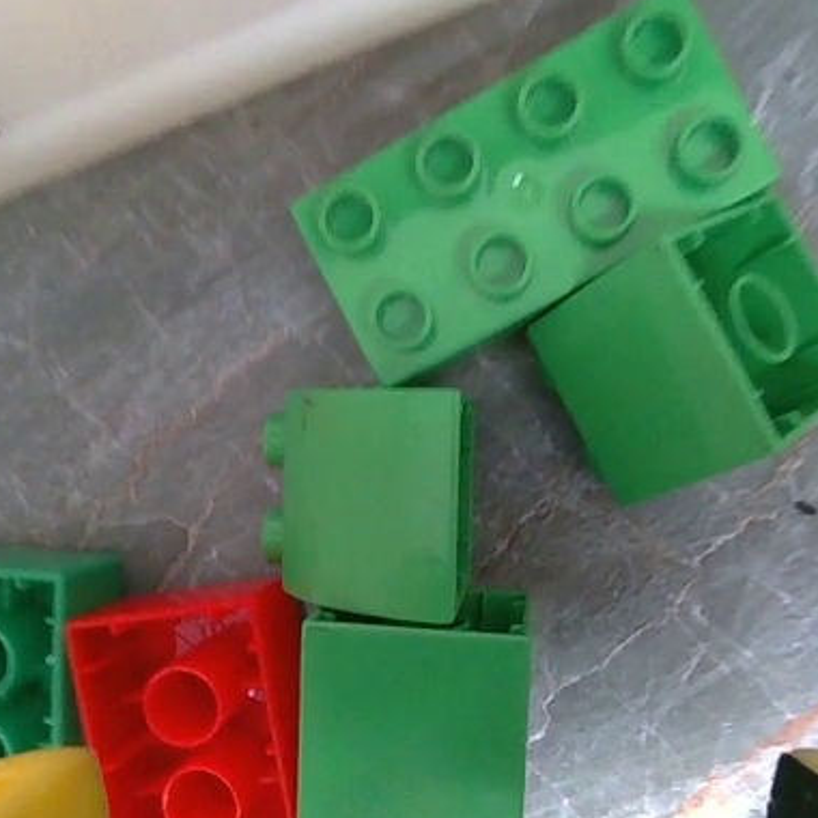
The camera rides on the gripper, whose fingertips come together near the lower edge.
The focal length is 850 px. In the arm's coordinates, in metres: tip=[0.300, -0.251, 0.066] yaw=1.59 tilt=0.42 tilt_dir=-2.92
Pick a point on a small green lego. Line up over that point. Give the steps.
Small green lego: pixel (414, 713)
Going straight down, the gripper lands at: (438, 731)
Gap right in the image ≈ -0.003 m
Gap up in the image ≈ 0.003 m
Image right, in the arm's axes = (cos(yaw), sin(yaw)) = (cos(1.59), sin(1.59)) = (-0.019, 1.000)
Image up, in the arm's axes = (-sin(yaw), cos(yaw)) = (-1.000, -0.019)
Move = gap right × image right + gap up × image up = -0.003 × (-0.019, 1.000) + 0.003 × (-1.000, -0.019) = (-0.003, -0.003) m
New position = tip + move = (0.300, -0.251) + (-0.003, -0.003) = (0.297, -0.254) m
Distance to move = √((-0.003)² + (-0.003)²) = 0.004 m
Already lined up (within 0.02 m)? 0.004 < 0.02, so yes
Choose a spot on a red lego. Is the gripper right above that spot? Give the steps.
Red lego: pixel (186, 677)
Going straight down, the gripper lands at: (438, 731)
Gap right in the image ≈ -0.042 m
Gap up in the image ≈ 0.003 m
Image right, in the arm's axes = (cos(yaw), sin(yaw)) = (cos(1.59), sin(1.59)) = (-0.019, 1.000)
Image up, in the arm's axes = (-sin(yaw), cos(yaw)) = (-1.000, -0.019)
Move = gap right × image right + gap up × image up = -0.042 × (-0.019, 1.000) + 0.003 × (-1.000, -0.019) = (-0.002, -0.042) m
New position = tip + move = (0.300, -0.251) + (-0.002, -0.042) = (0.298, -0.293) m
Distance to move = √((-0.002)² + (-0.042)²) = 0.042 m
Lined up (within 0.02 m)? 0.042 ≥ 0.02, so no
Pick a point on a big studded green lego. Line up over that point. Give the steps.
Big studded green lego: pixel (621, 138)
Going straight down, the gripper lands at: (438, 731)
Gap right in the image ≈ 0.028 m
Gap up in the image ≈ 0.082 m
Image right, in the arm's axes = (cos(yaw), sin(yaw)) = (cos(1.59), sin(1.59)) = (-0.019, 1.000)
Image up, in the arm's axes = (-sin(yaw), cos(yaw)) = (-1.000, -0.019)
Move = gap right × image right + gap up × image up = 0.028 × (-0.019, 1.000) + 0.082 × (-1.000, -0.019) = (-0.083, 0.026) m
New position = tip + move = (0.300, -0.251) + (-0.083, 0.026) = (0.217, -0.225) m
Distance to move = √((-0.083)² + 0.026²) = 0.087 m
Already lined up (within 0.02 m)? 0.087 ≥ 0.02, so no
